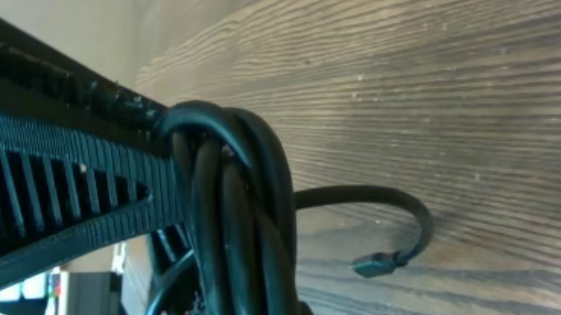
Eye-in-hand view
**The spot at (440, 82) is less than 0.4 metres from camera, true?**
Yes

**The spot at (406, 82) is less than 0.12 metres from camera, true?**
No

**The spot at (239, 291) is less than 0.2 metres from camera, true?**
Yes

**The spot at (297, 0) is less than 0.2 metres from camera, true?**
No

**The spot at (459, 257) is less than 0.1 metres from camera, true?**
No

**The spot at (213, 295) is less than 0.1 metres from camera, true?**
Yes

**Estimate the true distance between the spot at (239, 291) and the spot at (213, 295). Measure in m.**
0.005 metres

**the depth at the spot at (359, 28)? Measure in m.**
0.280 metres

